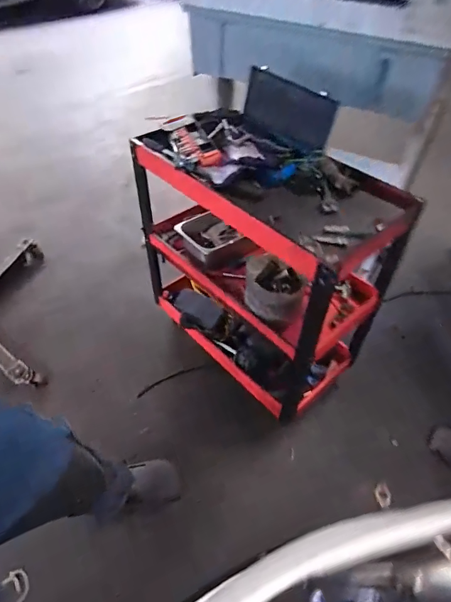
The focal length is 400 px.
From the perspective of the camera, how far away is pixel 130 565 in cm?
112.6

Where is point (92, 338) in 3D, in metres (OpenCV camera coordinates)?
(-0.508, 0.143, 1.512)

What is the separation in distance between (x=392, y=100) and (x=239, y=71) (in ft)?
1.56

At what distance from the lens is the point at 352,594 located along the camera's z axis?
53.5 centimetres

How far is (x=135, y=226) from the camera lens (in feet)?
6.69

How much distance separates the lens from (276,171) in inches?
38.91

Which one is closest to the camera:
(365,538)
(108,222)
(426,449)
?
(365,538)

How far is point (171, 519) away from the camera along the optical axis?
1.23 meters

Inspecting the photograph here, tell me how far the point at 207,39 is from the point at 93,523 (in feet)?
4.95

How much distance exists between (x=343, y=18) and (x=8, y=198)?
5.306 ft

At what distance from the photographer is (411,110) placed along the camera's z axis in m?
1.13

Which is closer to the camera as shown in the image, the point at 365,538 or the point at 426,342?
the point at 365,538

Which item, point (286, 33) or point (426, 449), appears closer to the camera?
point (286, 33)

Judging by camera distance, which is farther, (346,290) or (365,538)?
(346,290)

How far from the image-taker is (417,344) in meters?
1.62

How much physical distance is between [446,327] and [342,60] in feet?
3.63

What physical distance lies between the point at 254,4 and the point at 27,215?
138.9cm

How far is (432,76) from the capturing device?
105.5 centimetres

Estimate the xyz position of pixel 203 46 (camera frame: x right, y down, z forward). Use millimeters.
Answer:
(-68, -803, 1245)

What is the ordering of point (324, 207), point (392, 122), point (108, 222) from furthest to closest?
1. point (108, 222)
2. point (392, 122)
3. point (324, 207)

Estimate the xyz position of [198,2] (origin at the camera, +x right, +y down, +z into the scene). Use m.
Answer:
(-0.081, -0.886, 1.172)

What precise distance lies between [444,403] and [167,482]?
1060 millimetres

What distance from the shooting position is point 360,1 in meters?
1.01
